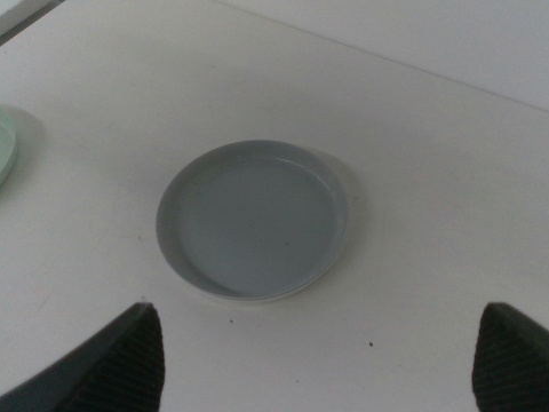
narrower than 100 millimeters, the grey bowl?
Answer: No.
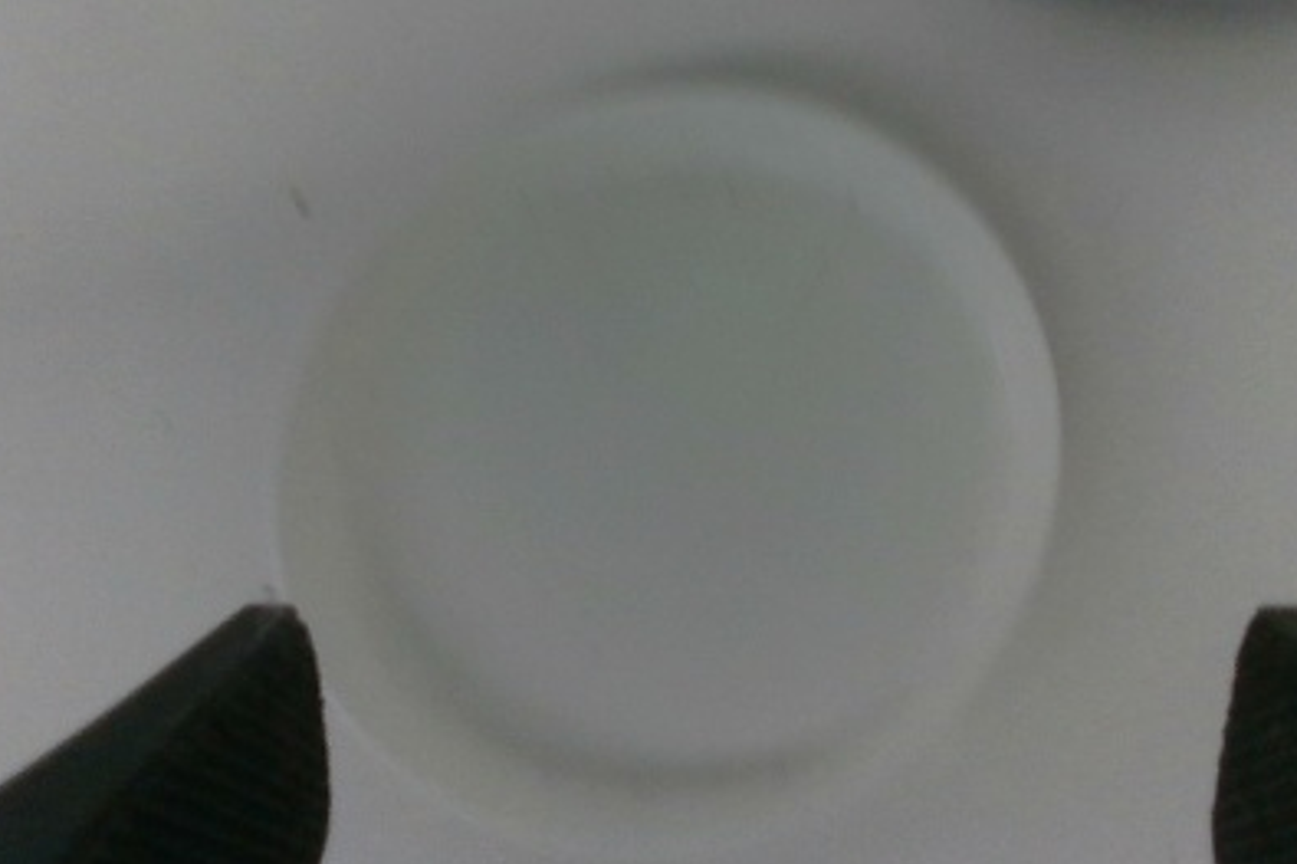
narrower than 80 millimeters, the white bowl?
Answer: No.
